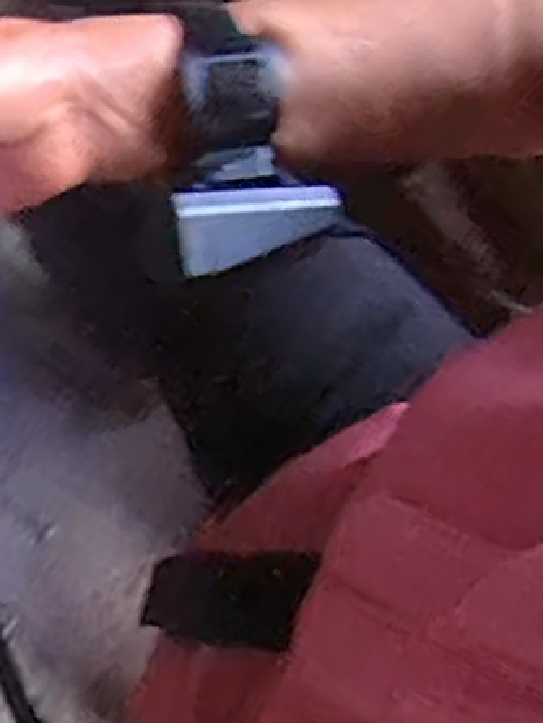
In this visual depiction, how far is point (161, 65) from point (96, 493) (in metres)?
0.665

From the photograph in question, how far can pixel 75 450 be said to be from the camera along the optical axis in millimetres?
955

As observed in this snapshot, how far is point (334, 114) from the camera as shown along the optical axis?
38.5cm

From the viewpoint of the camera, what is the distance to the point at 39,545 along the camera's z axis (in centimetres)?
96.8

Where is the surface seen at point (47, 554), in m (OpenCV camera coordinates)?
(-0.199, 0.166, 0.971)

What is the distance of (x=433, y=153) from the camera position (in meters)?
0.427

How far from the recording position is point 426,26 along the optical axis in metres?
0.374

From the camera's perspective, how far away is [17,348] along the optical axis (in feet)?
2.996

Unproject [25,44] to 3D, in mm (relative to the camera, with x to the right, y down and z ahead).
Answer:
(-81, -103, 331)

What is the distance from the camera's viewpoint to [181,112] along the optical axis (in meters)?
0.356

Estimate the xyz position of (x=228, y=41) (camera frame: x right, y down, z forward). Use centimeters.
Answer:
(-1.5, -11.1, 35.6)

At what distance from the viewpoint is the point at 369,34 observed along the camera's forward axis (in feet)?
1.204

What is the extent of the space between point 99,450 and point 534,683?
746 millimetres

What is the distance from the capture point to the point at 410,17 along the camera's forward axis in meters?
0.374
